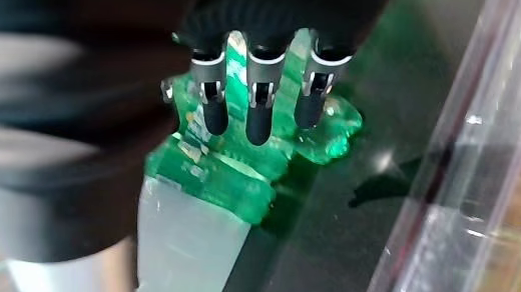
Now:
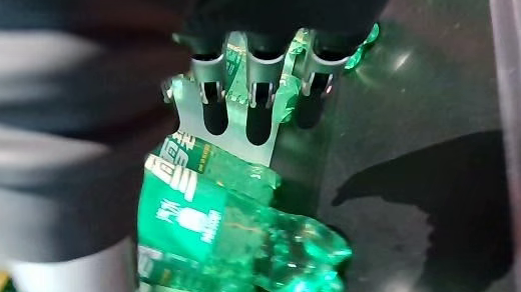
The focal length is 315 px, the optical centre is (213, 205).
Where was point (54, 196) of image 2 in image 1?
on the gripper
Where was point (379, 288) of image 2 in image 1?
[371, 150]
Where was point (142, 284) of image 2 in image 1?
[203, 148]
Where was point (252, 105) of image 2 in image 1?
on the gripper
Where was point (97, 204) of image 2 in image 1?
on the gripper
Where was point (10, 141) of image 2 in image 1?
on the gripper
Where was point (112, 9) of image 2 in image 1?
on the gripper
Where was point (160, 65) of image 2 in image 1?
on the gripper
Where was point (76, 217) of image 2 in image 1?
on the gripper
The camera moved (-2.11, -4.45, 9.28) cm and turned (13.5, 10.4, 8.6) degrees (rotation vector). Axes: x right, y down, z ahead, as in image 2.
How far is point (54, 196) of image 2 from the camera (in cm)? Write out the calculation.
In image 1: it moves with the camera, so can't triangulate
Depth ≈ 5.5 cm
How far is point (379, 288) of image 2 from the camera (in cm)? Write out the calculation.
In image 1: (371, 150)
Lens distortion: small
Corrected for the turn = (371, 150) rotated by (-13.5, -10.4, -8.6) degrees = (299, 209)
Disparity in x = 299 − 379 = -80 px
Pixels from centre = 299 − 213 = 86 px
Depth = (focal length × move right − pixels from centre × move ahead) ÷ disparity = (315 × (-2.11) − 86 × 9.28) ÷ (-80) = (-664.65 − 798.08) ÷ (-80) = -1462.73 ÷ (-80) = 18.3 cm
